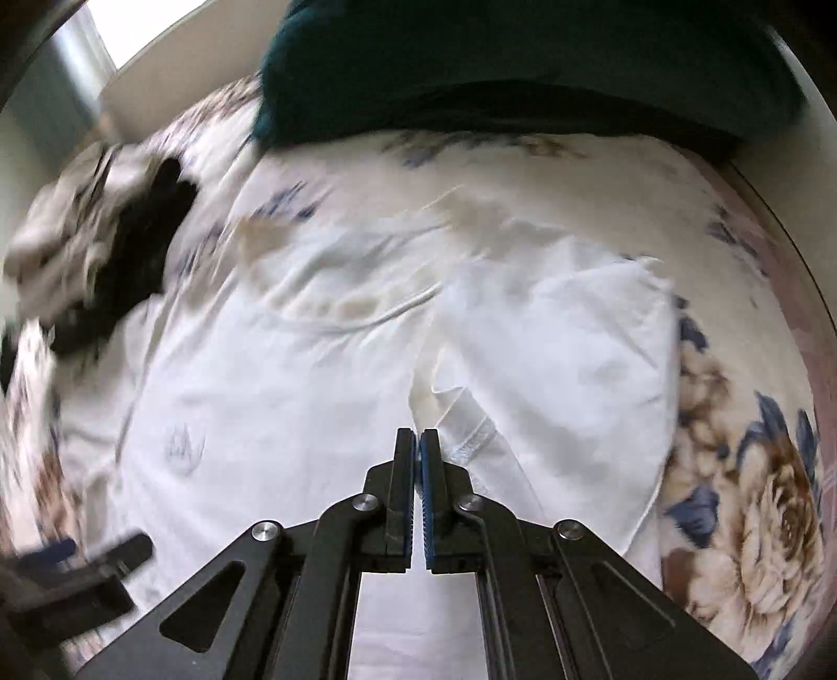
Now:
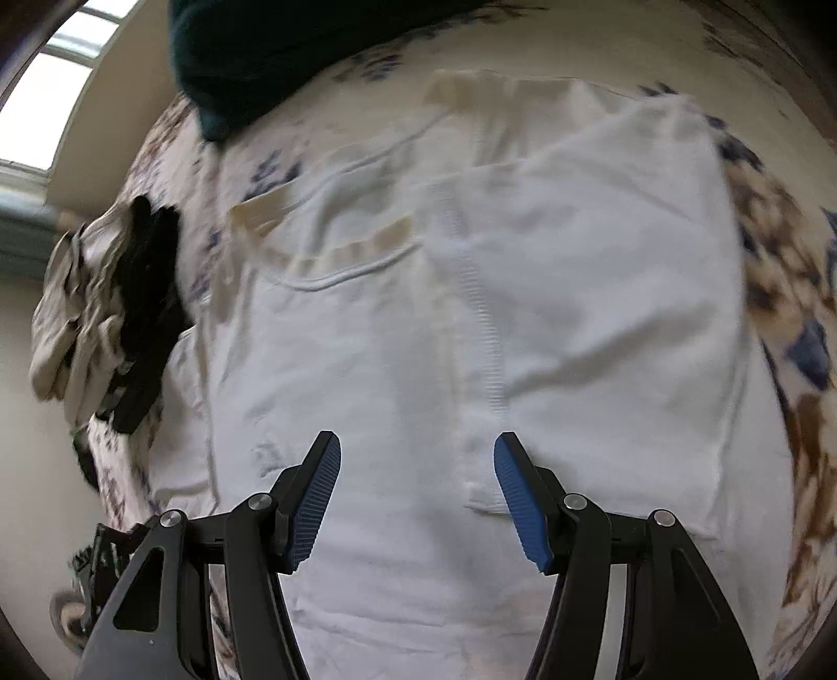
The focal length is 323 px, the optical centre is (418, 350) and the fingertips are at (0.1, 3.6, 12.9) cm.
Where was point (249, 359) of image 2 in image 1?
[199, 353]
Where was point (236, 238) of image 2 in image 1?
[234, 243]
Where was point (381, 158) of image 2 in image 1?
[380, 239]
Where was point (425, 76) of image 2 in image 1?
[448, 181]
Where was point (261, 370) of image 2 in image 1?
[205, 368]
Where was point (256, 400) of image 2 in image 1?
[188, 391]
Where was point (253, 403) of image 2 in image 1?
[185, 392]
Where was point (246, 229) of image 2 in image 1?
[246, 240]
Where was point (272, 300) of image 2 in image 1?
[240, 314]
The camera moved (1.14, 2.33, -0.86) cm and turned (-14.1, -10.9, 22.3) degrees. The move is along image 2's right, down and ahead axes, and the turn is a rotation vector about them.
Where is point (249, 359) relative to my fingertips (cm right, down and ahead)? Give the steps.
Same point in image 1: (199, 353)
Lens distortion: too large to triangulate
Depth ~ 22.5 cm
Right of the camera ~ -13.1 cm
Down from the camera ~ 0.7 cm
From the fingertips = (right, down, depth) - fingertips = (-13.1, 0.7, 22.5) - (0.1, 3.6, 12.9) = (-13.2, -2.9, 9.6) cm
Between the fingers? no
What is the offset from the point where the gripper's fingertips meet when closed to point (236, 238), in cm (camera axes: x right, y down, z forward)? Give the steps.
Same point in image 1: (234, 243)
Lens distortion: too large to triangulate
Depth ~ 23.7 cm
Right of the camera ~ -15.9 cm
Down from the camera ~ -9.7 cm
From the fingertips = (right, down, depth) - fingertips = (-15.9, -9.7, 23.7) - (0.1, 3.6, 12.9) = (-16.0, -13.3, 10.8) cm
Between the fingers? no
